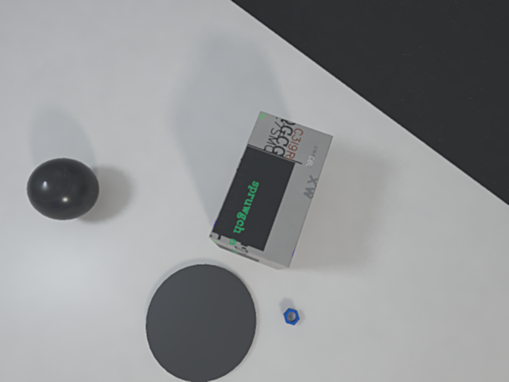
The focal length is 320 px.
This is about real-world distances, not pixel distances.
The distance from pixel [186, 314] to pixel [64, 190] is 0.149 m.
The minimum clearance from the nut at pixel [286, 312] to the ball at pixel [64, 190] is 0.200 m.
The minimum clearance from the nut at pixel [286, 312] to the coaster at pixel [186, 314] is 0.025 m.
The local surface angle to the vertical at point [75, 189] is 42 degrees.
